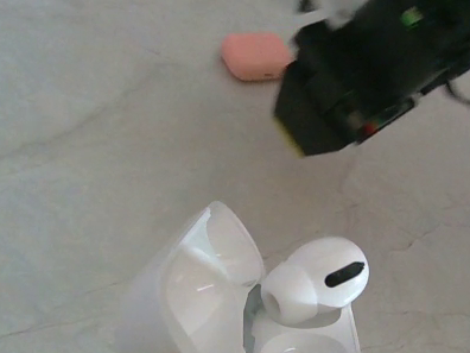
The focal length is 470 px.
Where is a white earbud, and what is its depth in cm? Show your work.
Location: (322, 278)
Edge pixels: (263, 298), (366, 260)
Size in the image = sqrt((366 - 263)^2 + (298 - 260)^2) = 110 px
Physical size: about 2.2 cm
Depth = focal length * physical size / size in the image = 470 * 2.2 / 110 = 9.4 cm
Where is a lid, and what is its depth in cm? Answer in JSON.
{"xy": [179, 329], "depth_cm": 5.9}
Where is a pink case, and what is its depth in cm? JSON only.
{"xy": [259, 56], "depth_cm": 38.8}
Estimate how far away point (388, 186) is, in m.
0.396
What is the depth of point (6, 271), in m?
0.248
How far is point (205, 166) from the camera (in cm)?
33.3
